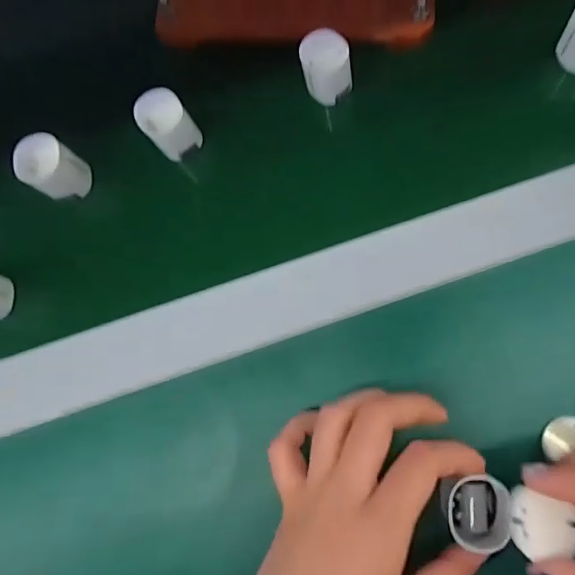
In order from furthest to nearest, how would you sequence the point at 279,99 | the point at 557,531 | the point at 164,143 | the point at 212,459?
the point at 279,99, the point at 164,143, the point at 212,459, the point at 557,531

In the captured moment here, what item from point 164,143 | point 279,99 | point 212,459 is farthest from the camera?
point 279,99

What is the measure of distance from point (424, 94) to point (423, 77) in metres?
0.012

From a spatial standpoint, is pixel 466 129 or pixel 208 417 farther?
pixel 466 129

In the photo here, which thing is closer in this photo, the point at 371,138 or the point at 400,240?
the point at 400,240

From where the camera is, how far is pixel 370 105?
0.361 metres

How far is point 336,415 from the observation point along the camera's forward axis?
0.231 meters

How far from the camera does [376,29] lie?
0.318 m

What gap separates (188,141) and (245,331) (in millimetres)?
127

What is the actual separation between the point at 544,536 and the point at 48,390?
261 millimetres

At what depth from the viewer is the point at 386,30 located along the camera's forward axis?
315mm

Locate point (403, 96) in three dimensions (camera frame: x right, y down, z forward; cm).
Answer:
(8.9, -14.7, 35.8)

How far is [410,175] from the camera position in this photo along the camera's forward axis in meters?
0.373

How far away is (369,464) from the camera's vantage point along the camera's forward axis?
21.4 centimetres

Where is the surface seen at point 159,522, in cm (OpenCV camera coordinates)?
(-6.6, 12.3, 28.5)

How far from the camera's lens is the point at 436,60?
347mm

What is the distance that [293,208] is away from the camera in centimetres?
37.8

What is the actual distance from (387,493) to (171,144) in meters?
0.236

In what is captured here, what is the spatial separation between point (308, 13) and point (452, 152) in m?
0.147

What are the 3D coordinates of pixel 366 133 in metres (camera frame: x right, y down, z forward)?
(0.061, -0.119, 0.366)

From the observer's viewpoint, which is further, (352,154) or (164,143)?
(352,154)

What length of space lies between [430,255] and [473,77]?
0.516ft

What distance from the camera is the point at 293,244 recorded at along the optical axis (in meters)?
0.385
